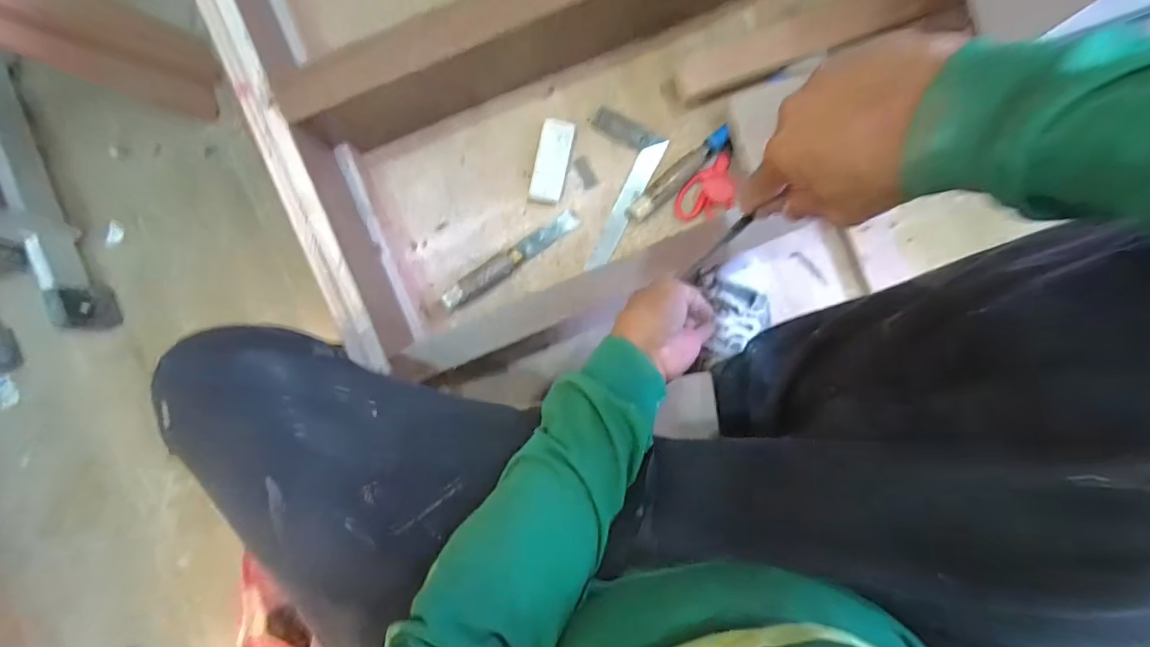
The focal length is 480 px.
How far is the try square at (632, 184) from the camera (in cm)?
64.3
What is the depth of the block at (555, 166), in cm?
63.1
